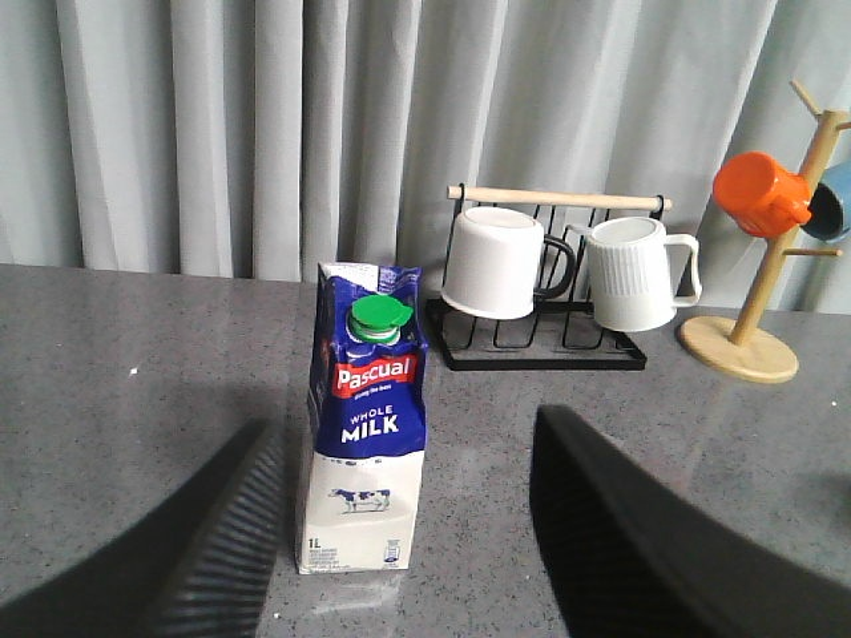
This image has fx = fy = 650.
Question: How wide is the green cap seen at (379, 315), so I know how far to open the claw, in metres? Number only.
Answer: 0.032

